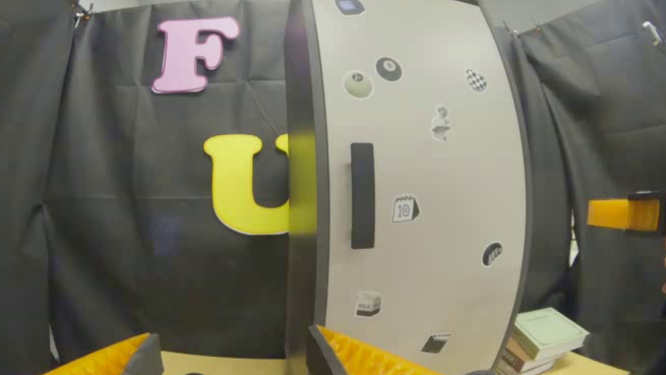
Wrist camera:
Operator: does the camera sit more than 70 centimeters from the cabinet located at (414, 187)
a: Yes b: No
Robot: b: No
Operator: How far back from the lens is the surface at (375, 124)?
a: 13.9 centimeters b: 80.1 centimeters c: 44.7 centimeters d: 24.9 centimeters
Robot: c: 44.7 centimeters
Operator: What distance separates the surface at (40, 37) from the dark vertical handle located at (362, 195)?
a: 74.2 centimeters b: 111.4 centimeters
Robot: b: 111.4 centimeters
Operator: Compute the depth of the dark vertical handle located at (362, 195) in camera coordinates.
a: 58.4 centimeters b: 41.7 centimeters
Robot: b: 41.7 centimeters
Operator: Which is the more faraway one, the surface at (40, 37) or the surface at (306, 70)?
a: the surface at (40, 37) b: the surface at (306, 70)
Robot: a: the surface at (40, 37)
